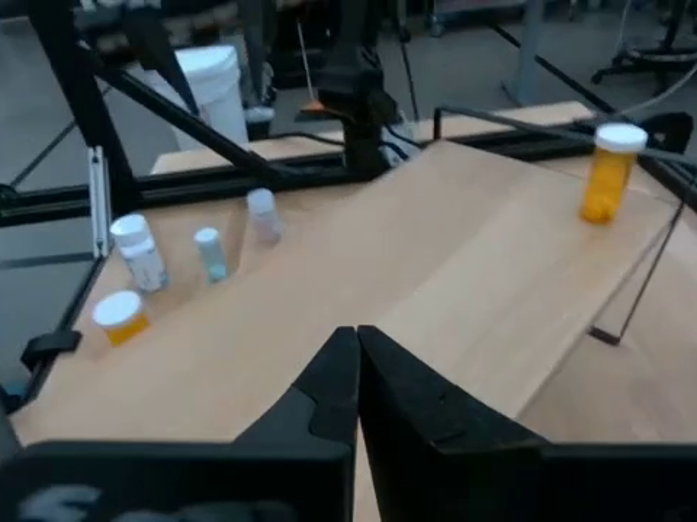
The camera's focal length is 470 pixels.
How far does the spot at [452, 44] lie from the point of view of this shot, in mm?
Its depth is about 3870 millimeters.

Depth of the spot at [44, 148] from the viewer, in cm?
I'd estimate 283.9 centimeters.

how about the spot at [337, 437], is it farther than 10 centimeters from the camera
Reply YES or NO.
NO

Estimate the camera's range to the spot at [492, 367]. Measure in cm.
24.6 centimeters, roughly.

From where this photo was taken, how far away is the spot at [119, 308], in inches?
16.5 inches from the camera.

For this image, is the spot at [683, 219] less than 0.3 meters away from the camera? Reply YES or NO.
NO

